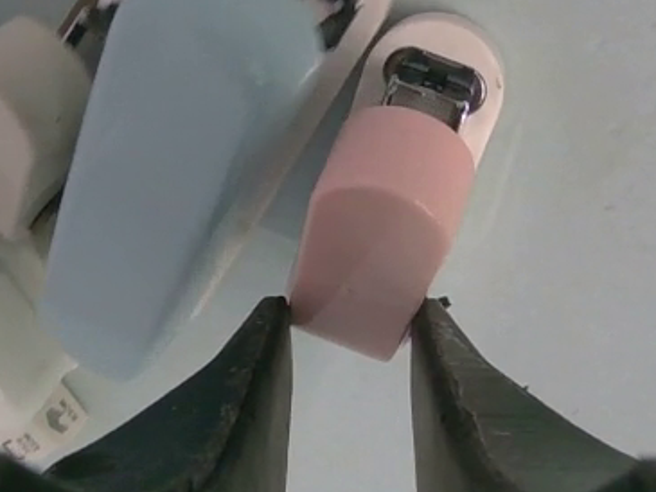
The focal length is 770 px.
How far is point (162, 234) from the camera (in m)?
0.131
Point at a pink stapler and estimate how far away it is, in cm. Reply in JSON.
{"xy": [396, 180], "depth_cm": 11.6}
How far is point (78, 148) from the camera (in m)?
0.128
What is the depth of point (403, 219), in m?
0.118
